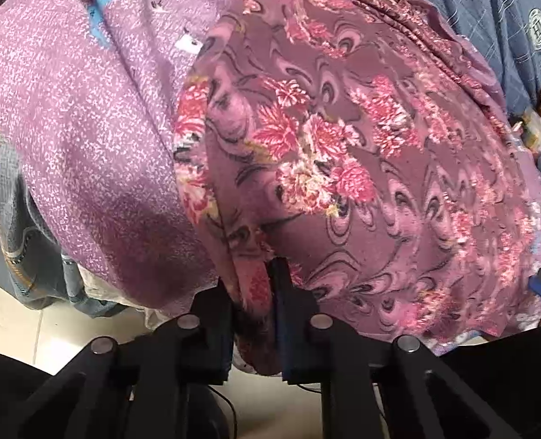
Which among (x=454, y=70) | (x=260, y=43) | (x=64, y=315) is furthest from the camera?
(x=64, y=315)

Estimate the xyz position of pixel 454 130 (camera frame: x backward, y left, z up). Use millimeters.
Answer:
(-214, -171, 76)

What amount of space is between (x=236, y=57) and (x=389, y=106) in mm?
105

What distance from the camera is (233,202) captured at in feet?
0.313

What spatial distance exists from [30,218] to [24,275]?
2.89 inches

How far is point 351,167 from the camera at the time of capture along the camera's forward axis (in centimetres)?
13.4

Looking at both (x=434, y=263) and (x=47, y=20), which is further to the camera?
(x=434, y=263)

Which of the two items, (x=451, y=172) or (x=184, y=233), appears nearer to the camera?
(x=184, y=233)

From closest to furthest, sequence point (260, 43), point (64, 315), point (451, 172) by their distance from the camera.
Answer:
point (260, 43)
point (451, 172)
point (64, 315)

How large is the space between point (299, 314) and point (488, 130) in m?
0.403

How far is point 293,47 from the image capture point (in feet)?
0.449

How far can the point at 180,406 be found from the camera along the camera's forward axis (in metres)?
0.050

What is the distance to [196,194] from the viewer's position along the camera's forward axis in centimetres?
8.7

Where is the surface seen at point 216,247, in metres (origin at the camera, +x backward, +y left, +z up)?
(-0.088, 0.017, -0.009)

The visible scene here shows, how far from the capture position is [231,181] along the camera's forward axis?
9.8cm

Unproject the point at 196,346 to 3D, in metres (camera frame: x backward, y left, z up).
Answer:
(-0.070, 0.019, -0.035)

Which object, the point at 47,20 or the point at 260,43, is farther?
the point at 260,43

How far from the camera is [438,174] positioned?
182 millimetres

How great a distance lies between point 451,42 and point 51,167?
2.050ft

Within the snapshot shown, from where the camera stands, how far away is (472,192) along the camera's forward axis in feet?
0.662

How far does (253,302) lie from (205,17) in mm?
151

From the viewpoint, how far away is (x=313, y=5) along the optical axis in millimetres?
170

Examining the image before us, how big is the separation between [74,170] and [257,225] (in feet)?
0.230
